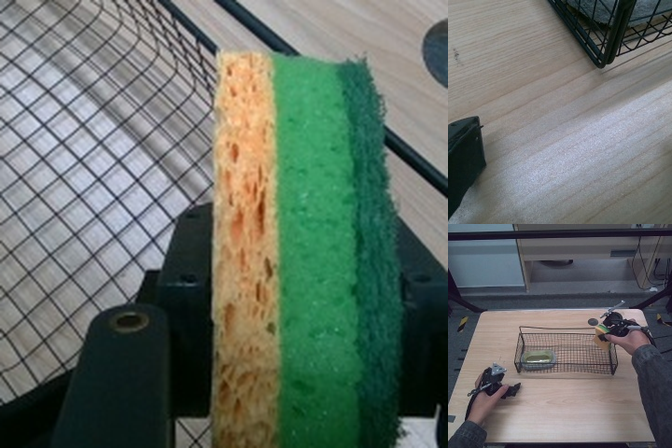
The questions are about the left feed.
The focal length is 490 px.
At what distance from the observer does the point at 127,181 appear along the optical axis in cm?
23.6

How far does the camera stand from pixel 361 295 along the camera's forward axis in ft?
0.22

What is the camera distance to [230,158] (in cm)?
7.4

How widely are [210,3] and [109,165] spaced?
0.347 feet

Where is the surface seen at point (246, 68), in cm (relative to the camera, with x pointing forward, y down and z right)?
(8.0, -2.6, 0.4)

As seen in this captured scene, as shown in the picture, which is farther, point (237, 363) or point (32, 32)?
point (32, 32)

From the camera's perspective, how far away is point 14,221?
22.9cm

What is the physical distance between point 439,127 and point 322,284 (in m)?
0.21

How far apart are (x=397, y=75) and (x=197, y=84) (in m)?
0.11

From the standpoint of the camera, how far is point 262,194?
0.237 ft

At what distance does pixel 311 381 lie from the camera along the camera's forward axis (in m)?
0.07

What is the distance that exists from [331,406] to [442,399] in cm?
2.1

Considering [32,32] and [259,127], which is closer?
[259,127]

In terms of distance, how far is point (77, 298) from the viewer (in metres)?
0.22

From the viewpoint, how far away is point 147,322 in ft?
0.24

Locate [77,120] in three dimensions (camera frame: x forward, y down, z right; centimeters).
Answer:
(24.0, -5.0, -7.1)

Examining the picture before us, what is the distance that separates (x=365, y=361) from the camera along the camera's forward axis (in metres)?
0.07

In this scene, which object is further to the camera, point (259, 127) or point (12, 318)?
point (12, 318)

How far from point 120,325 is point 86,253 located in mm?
159

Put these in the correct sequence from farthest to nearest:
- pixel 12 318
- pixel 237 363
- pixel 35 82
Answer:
pixel 35 82, pixel 12 318, pixel 237 363

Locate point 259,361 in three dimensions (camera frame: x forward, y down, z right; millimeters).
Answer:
(68, 19, 5)

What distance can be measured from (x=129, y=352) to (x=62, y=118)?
20.0 cm

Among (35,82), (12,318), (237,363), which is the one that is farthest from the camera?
(35,82)
